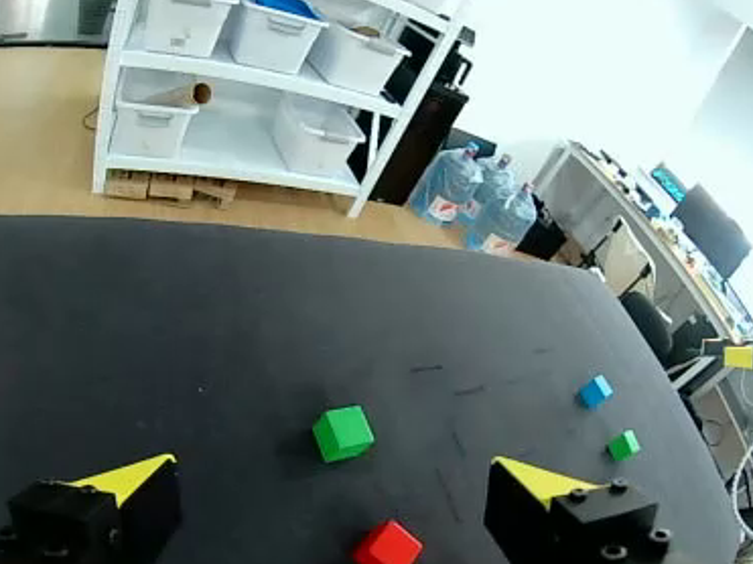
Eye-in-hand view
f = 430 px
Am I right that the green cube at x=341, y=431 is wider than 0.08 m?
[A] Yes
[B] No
B
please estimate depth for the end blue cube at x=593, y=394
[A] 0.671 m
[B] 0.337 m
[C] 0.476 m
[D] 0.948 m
C
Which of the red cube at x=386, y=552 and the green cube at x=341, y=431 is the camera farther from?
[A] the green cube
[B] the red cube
A
